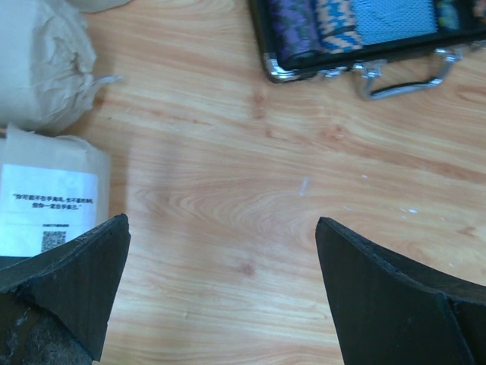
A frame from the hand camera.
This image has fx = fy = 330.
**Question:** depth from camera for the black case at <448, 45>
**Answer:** 33.2 cm

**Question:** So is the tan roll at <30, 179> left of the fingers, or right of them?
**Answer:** left

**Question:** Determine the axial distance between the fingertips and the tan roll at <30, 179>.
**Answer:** 5.2 cm

